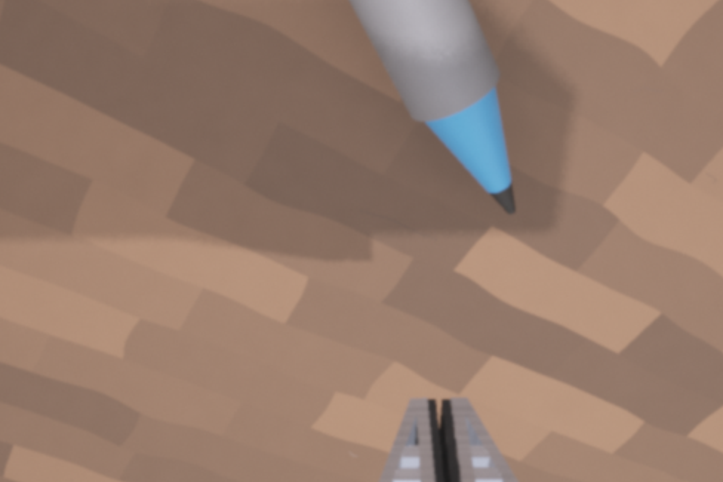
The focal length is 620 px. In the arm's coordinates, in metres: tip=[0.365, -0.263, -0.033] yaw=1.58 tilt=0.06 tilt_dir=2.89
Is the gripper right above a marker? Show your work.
Marker: at (408, 0)
Spot straight below the gripper: (418, 277)
Gap right in the picture ≈ -0.004 m
Gap up in the picture ≈ 0.066 m
Picture right, in the arm's axes = (cos(yaw), sin(yaw)) = (cos(1.58), sin(1.58)) = (-0.009, 1.000)
Picture up, in the arm's axes = (-sin(yaw), cos(yaw)) = (-1.000, -0.009)
Move = gap right * picture right + gap up * picture up = -0.004 * (-0.009, 1.000) + 0.066 * (-1.000, -0.009) = (-0.066, -0.005) m
Goal = tip + move = (0.365, -0.263) + (-0.066, -0.005) = (0.299, -0.268) m
Distance to move = sqrt((-0.066)^2 + (-0.005)^2) = 0.066 m
Lined up (within 0.02 m)? 0.066 >= 0.02, so no
